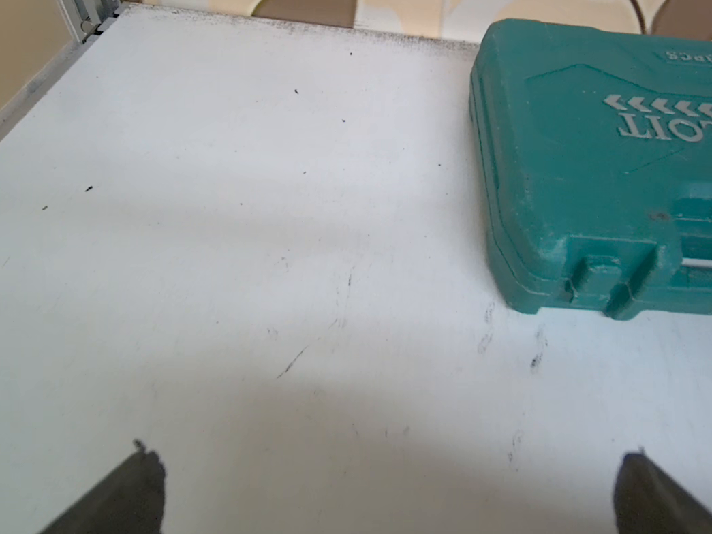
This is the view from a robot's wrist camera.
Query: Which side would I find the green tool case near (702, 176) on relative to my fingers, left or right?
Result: right
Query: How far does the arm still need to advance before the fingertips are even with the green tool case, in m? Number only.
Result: 0.142
